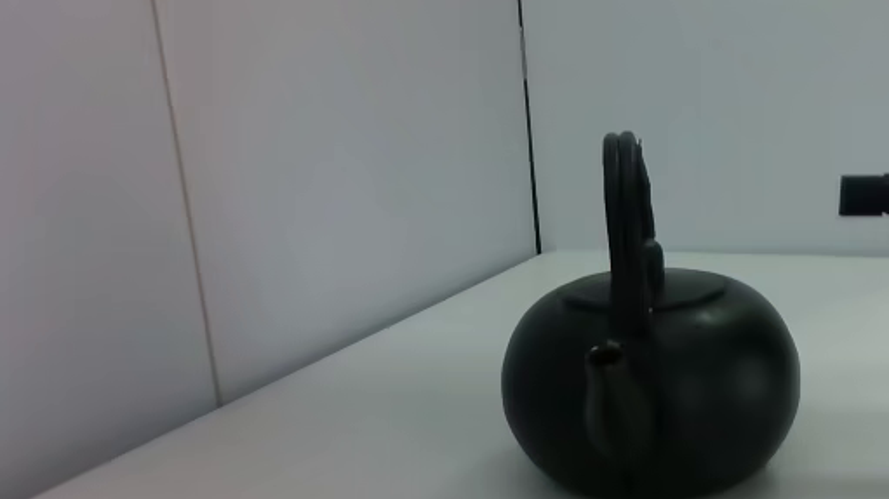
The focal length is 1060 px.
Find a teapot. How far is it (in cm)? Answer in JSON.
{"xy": [653, 379], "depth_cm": 42.5}
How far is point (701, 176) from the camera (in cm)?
93.2
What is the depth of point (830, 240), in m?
0.900
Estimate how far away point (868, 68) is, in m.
0.847
